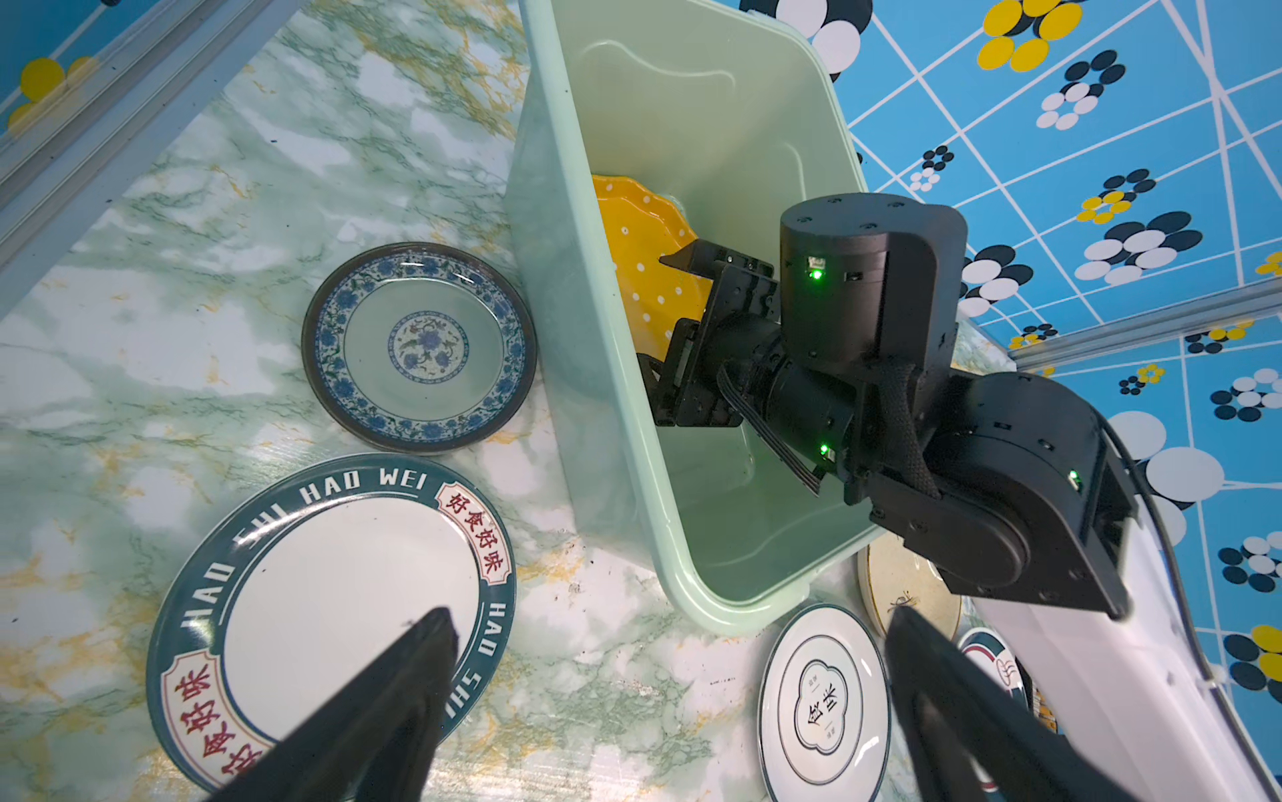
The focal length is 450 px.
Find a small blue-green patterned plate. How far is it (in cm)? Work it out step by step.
Location: (416, 327)
Edge pixels: (408, 451), (429, 243)
Span in pixels = √((429 - 408)² + (451 - 243)²) = 209 px
True span ≈ 15.1 cm
Depth = focal length × true span / span in pixels = 450 × 15.1 / 209 = 32.5 cm
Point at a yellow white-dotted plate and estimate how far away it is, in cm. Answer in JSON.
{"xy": [648, 229], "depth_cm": 46.2}
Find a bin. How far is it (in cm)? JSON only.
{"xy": [674, 93], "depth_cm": 36.8}
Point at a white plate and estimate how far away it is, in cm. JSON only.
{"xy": [825, 692], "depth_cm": 46.7}
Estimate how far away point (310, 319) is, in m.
0.301
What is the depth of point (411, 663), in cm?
8.0
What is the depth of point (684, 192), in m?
0.490
